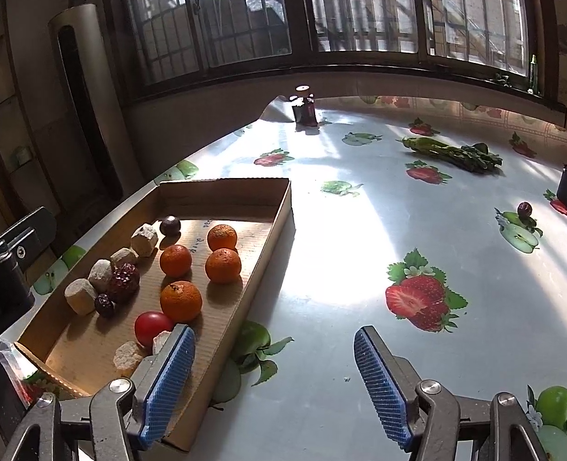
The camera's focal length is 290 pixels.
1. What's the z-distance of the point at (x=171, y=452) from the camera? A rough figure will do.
5 inches.
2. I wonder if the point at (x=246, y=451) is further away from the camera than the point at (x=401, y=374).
Yes.
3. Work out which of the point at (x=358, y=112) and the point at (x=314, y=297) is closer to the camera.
The point at (x=314, y=297).
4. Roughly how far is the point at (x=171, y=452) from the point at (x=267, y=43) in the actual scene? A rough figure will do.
71 inches.
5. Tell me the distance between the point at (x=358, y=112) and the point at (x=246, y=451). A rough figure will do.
29 inches.
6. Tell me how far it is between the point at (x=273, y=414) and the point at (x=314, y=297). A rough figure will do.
4 inches.
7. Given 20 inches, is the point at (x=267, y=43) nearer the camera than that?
No.
